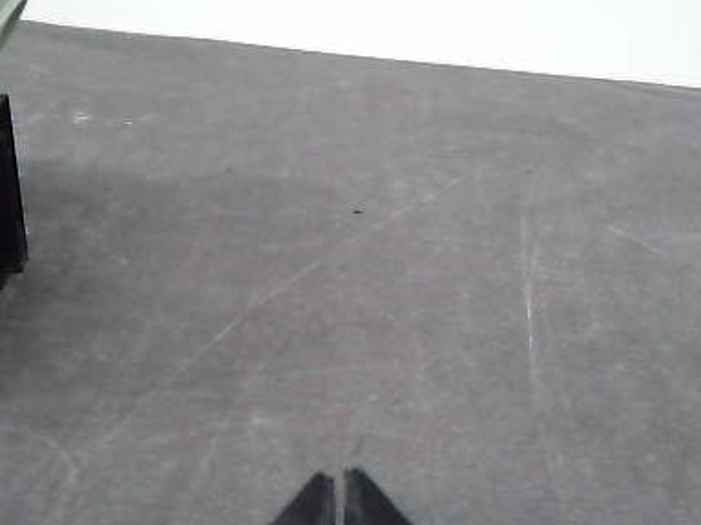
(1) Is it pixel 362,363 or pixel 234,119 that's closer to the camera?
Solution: Going with pixel 362,363.
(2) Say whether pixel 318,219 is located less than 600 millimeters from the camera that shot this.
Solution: yep
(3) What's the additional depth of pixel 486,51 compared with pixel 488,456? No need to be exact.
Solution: Pixel 486,51 is 411 millimeters farther back.
